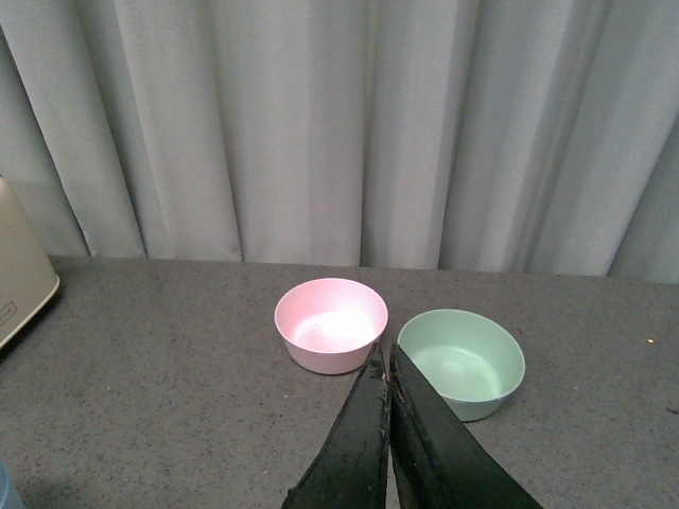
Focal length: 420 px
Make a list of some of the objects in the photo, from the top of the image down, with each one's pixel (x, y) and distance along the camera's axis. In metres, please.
- gray curtain: [515, 135]; 0.518 m
- pink bowl: [329, 326]; 0.500 m
- green bowl: [470, 361]; 0.446 m

